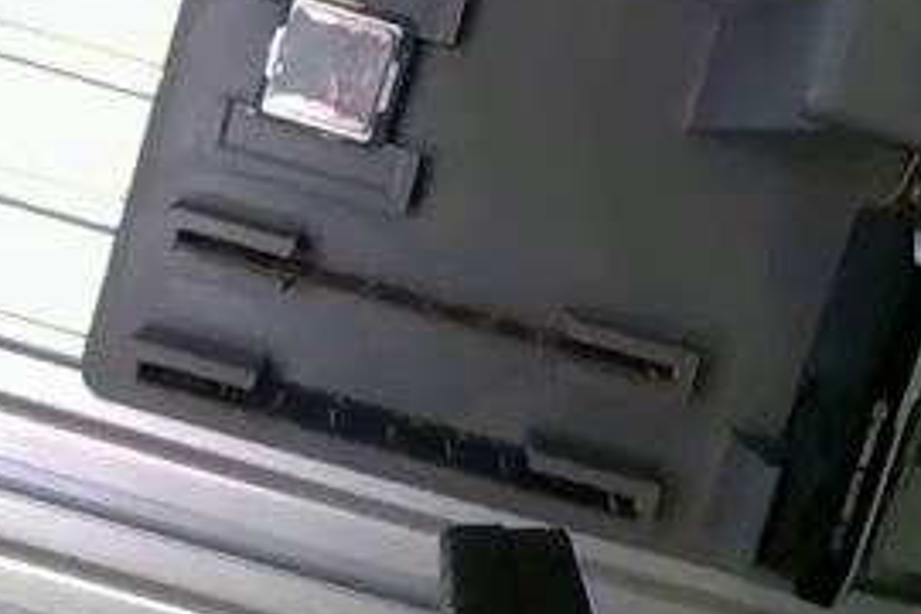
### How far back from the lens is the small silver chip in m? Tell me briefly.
Looks like 0.359m.

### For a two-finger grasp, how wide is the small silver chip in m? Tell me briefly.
Maybe 0.035m.

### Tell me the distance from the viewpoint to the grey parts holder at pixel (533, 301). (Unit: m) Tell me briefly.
About 0.371m.

